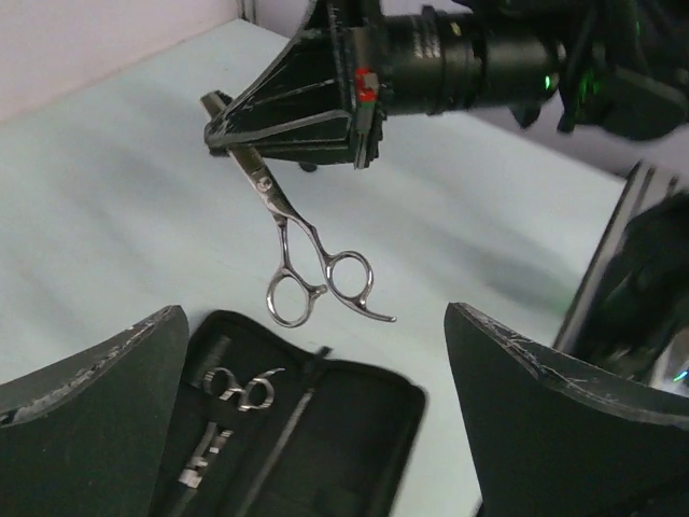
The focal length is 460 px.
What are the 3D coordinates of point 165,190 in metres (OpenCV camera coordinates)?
(-0.212, -0.081, 0.535)

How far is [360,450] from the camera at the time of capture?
13.62 inches

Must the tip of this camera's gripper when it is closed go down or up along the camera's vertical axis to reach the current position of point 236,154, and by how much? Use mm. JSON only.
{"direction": "up", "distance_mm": 76}

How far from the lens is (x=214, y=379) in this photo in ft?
1.25

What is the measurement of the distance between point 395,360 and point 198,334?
0.589ft

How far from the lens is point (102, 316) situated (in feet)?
1.38

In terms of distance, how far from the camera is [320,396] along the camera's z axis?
38.3 cm

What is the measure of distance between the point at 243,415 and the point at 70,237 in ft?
0.92

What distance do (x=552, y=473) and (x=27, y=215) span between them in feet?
1.85

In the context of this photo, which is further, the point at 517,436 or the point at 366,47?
the point at 366,47

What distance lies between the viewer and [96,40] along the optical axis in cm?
65.2

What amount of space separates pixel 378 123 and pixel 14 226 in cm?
43.8

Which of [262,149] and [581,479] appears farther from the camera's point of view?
[262,149]

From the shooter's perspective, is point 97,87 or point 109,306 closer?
point 109,306

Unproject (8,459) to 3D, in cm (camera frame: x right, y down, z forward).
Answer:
(-4.7, 2.8, 6.1)

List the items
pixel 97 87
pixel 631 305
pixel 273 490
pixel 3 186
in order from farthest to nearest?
pixel 97 87, pixel 3 186, pixel 631 305, pixel 273 490

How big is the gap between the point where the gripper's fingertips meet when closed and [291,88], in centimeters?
15.7

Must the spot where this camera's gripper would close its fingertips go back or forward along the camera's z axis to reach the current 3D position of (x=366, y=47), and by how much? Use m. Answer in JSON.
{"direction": "forward", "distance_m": 0.089}

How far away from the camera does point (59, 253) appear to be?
0.46 m

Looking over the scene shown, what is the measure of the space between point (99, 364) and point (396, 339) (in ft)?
1.21

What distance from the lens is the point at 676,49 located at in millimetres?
242

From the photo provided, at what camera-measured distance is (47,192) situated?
0.51 metres

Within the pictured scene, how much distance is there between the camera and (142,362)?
4.28 inches

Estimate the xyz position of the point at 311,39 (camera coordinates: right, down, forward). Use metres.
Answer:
(-0.019, -0.122, 0.256)

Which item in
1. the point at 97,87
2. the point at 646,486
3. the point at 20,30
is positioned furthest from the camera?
the point at 97,87

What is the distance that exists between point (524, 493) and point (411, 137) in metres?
0.60

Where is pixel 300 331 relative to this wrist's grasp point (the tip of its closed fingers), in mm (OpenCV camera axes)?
(-32, 49, 286)
